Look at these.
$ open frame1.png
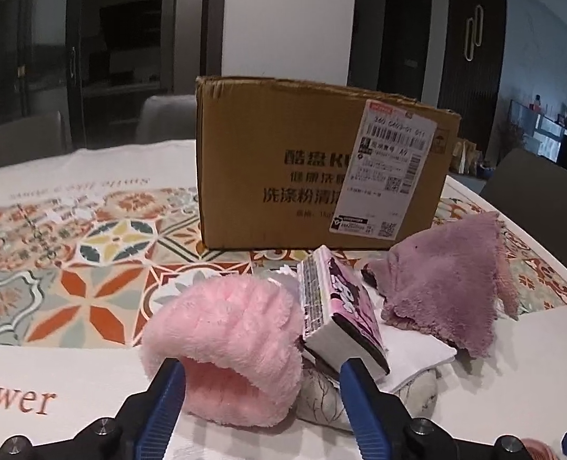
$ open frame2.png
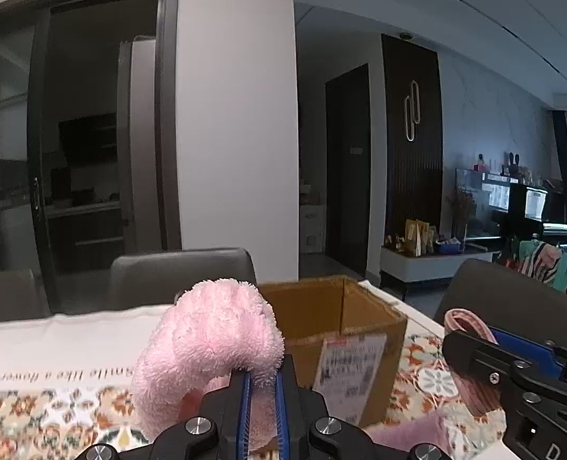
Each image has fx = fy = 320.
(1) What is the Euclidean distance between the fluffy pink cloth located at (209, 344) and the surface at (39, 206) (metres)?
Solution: About 1.698 meters.
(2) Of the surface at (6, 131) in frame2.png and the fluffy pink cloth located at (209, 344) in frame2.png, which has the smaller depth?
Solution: The fluffy pink cloth located at (209, 344) in frame2.png.
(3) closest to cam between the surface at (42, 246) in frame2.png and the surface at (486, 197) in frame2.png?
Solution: The surface at (42, 246) in frame2.png.
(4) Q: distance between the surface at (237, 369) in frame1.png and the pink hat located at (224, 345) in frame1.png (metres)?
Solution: About 0.012 meters.
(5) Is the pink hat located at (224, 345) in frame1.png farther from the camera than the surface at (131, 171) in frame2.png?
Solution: No.
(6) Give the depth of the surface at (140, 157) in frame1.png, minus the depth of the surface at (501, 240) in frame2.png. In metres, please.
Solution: -2.570 meters.
